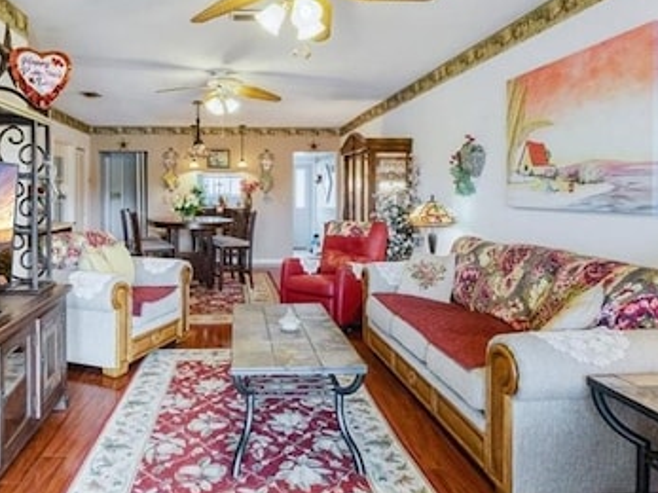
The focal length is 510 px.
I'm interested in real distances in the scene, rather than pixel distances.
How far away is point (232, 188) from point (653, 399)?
25.3 ft

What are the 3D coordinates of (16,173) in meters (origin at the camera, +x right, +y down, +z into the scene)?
(-1.68, -0.39, 2.48)

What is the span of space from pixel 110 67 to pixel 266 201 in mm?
4613

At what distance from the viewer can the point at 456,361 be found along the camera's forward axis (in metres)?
2.73

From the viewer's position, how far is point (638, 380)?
2.13 m

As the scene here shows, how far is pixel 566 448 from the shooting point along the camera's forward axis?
230 centimetres

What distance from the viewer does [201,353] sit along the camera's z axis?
4.08m

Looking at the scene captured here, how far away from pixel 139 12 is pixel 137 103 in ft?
11.5

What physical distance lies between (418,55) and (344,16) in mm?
1355

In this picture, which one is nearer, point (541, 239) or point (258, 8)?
point (258, 8)

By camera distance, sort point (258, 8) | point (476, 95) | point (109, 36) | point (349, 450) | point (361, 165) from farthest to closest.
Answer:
point (361, 165) > point (476, 95) > point (109, 36) > point (258, 8) > point (349, 450)

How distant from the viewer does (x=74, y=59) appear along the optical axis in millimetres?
4311

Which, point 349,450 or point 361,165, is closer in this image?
point 349,450

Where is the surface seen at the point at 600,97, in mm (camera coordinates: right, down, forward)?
(1510, -867, 3134)

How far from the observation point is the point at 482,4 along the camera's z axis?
11.4 feet

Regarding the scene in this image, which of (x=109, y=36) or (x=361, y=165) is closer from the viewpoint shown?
(x=109, y=36)

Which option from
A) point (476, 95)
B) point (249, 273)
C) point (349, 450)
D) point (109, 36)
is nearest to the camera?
point (349, 450)

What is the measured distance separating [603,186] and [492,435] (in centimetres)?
163

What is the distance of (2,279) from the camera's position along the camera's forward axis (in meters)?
2.52

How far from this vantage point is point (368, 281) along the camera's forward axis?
4508mm

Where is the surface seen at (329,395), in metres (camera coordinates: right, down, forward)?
(-0.03, 0.91, 3.30)

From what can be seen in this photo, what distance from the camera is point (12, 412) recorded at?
2274 mm

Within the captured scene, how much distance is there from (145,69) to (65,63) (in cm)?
225
